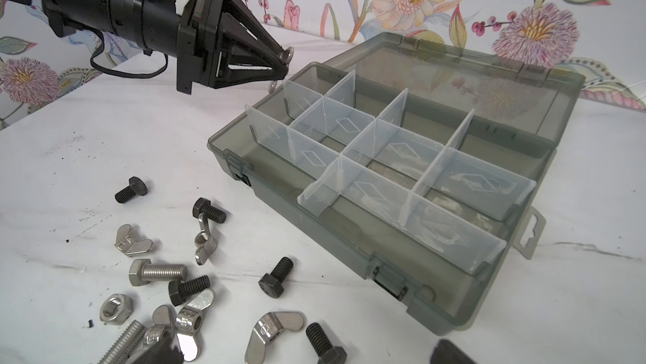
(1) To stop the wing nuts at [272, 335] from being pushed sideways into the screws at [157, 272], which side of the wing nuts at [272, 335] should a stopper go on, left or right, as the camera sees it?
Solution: left
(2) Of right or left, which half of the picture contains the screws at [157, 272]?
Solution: left
